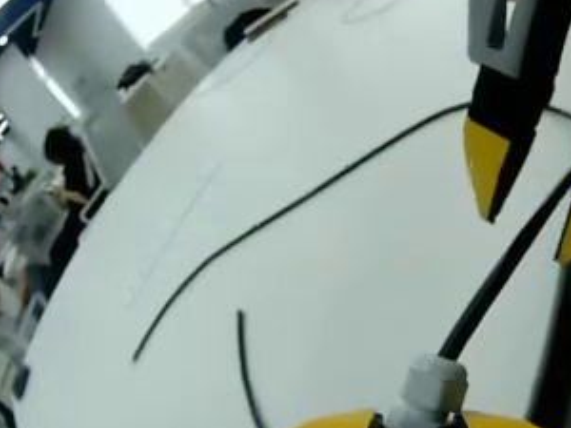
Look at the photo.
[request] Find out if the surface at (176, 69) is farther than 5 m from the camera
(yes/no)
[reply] No
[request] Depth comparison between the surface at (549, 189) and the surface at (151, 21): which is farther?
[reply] surface at (151, 21)
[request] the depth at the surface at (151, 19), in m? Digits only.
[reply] 3.228
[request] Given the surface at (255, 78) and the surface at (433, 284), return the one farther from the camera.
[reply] surface at (255, 78)
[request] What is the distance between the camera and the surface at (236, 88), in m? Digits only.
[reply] 0.970
